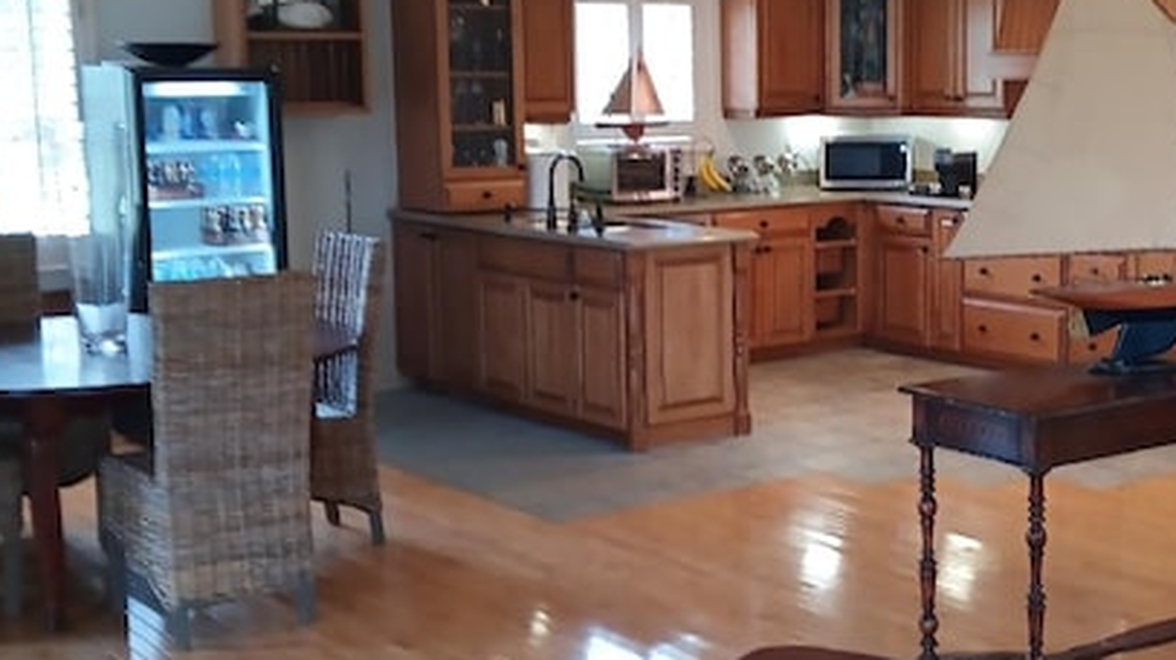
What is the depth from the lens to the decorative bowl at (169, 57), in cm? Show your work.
Edges: (121, 50), (214, 51)
Physical size across the view ≈ 38.7 cm
Size in pixels = √((214 − 121)² + (51 − 50)²) = 93 px
Focal length ≈ 1770 px
Depth = focal length × physical size / size in pixels = 1770 × 38.7 / 93 = 736.5 cm
